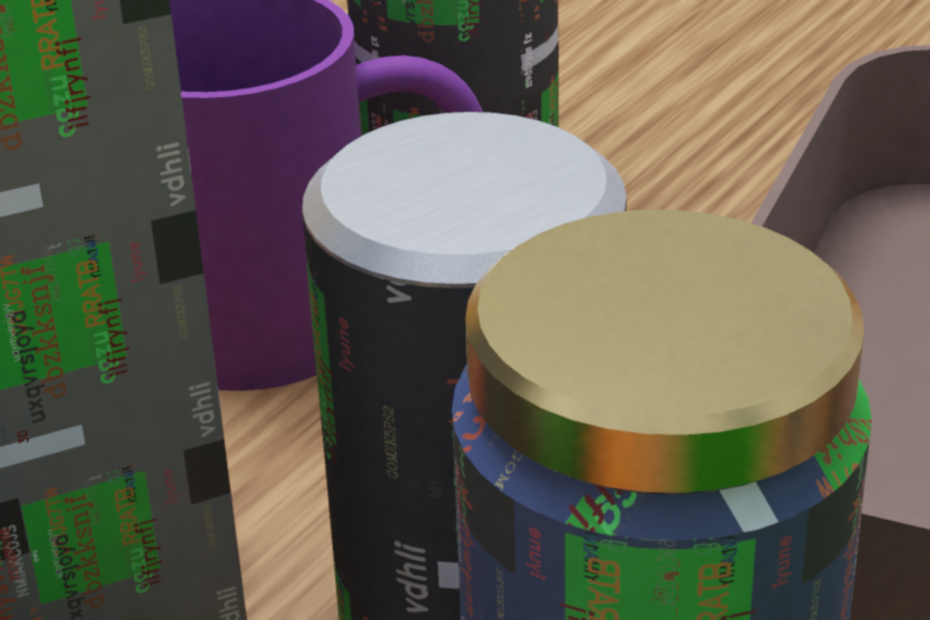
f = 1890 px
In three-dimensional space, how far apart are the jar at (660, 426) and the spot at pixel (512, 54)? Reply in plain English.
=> Just about 30.7 cm.
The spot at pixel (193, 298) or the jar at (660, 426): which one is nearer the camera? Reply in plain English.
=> The closer one is the jar at (660, 426).
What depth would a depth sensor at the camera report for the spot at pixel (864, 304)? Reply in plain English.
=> Approximately 55.5 cm.
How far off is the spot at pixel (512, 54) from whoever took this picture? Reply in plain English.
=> The camera is 57.1 cm from the spot at pixel (512, 54).
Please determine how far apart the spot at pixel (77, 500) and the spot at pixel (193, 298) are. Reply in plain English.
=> approx 4.6 cm
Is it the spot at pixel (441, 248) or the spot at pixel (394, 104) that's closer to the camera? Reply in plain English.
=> It looks like the spot at pixel (441, 248) is nearer.
